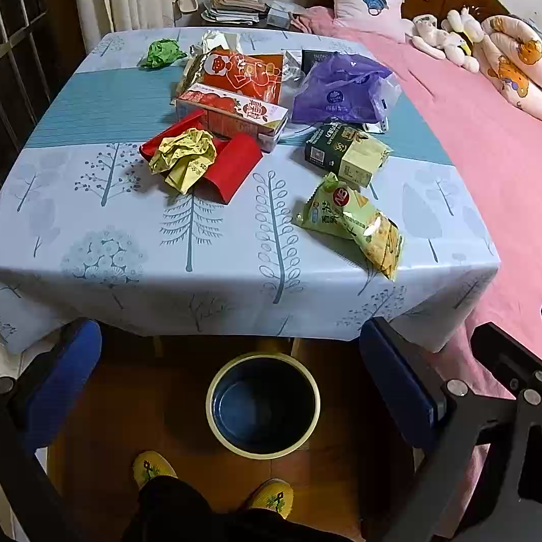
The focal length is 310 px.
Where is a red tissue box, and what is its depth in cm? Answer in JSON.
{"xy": [233, 115], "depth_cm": 35.5}
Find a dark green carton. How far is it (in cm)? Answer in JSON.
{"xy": [345, 153], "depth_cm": 33.0}
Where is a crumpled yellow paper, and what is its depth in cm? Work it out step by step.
Pixel: (185, 155)
Opposite edges: (164, 138), (204, 173)
Span in pixels = √((204 − 164)² + (173 − 138)²) = 53 px
Physical span ≈ 5.3 cm
Distance from the camera = focal length × physical span / span in pixels = 310 × 5.3 / 53 = 31.0 cm
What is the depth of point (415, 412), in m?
0.063
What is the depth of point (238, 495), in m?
0.620
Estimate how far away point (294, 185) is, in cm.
34.6
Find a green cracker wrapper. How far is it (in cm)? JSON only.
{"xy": [355, 226], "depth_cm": 27.2}
